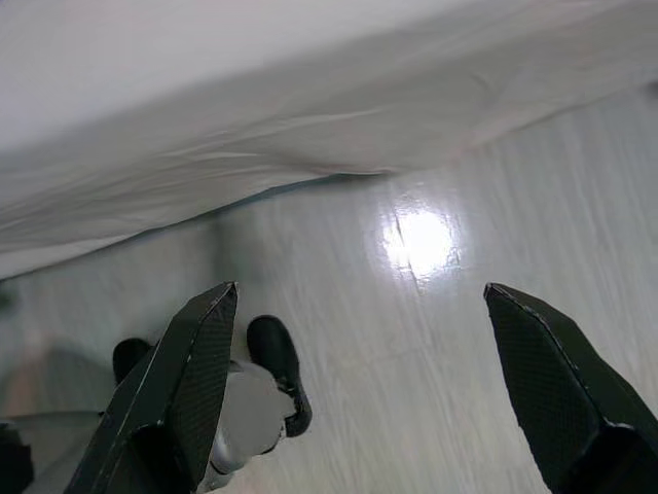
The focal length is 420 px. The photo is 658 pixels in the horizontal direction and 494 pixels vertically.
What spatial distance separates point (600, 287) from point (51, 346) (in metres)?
0.865

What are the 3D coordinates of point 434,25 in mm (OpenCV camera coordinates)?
(59, -120, 231)

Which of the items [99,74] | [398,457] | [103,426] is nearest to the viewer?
[103,426]

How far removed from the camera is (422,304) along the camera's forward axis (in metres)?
0.648

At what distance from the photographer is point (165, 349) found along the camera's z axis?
0.079 metres

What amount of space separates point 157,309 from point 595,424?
0.659 metres

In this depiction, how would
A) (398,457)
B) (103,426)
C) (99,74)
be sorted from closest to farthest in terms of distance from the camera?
1. (103,426)
2. (99,74)
3. (398,457)

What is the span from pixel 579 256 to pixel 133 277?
69.7 cm

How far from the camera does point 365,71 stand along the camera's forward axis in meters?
0.250

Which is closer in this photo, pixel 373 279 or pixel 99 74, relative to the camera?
pixel 99 74

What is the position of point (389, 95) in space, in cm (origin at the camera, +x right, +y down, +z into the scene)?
(4.2, -10.1, 28.7)

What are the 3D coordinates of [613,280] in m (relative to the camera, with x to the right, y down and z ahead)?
(0.447, 0.060, 0.653)

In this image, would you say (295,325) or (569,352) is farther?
(295,325)

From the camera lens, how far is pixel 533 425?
0.088 metres

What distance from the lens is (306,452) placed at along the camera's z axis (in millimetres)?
641

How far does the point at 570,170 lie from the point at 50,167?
2.254ft

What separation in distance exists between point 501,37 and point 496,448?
609 millimetres

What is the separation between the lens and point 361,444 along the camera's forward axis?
2.106ft

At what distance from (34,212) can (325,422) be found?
0.498 metres

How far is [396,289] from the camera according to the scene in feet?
2.136

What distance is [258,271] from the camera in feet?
2.137

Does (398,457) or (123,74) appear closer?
(123,74)

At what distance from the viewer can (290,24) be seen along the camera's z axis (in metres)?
0.220
